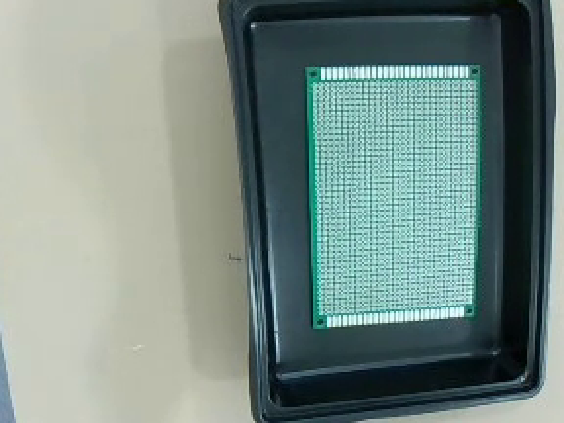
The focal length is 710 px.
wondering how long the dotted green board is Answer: around 11.9 centimeters
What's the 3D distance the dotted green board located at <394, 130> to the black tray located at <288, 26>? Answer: around 6.5 centimeters
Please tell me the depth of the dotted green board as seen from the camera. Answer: around 30.3 centimeters
